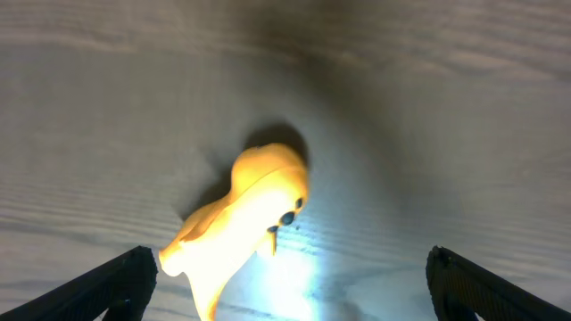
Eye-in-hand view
The fingertips would draw even with the orange toy at (228,230) after a forward move of 9.9 cm.
The off-center distance of the orange toy at (228,230) from the gripper centerline is 4.3 cm to the left.
